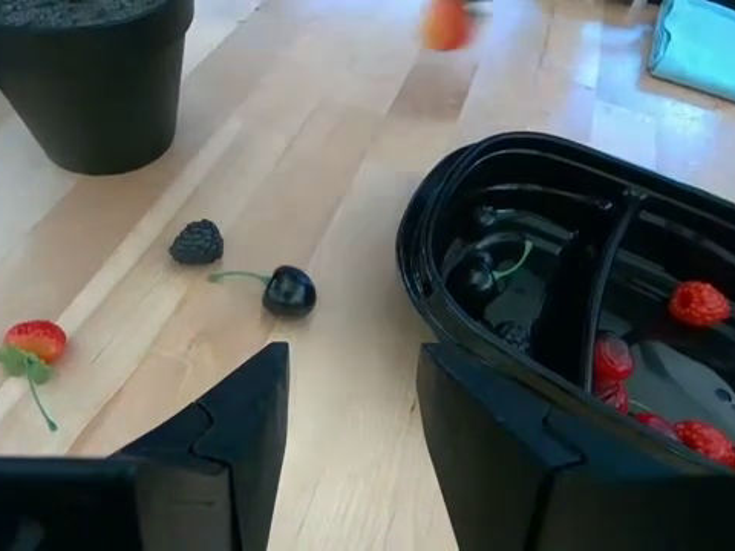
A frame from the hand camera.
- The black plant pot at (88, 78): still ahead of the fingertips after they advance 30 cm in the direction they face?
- no
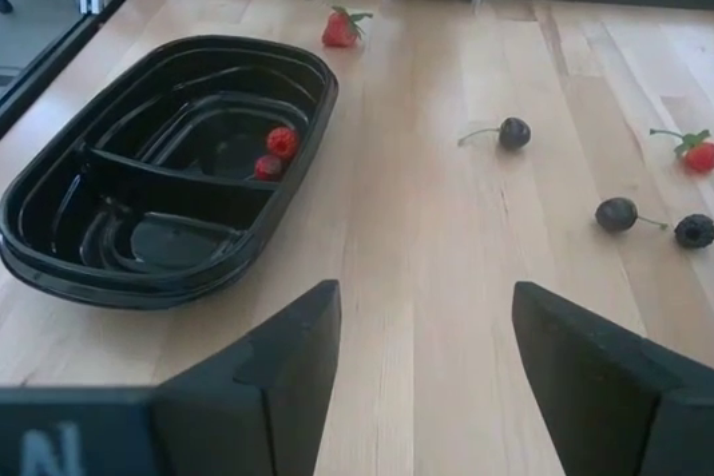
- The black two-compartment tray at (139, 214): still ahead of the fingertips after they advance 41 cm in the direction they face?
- no
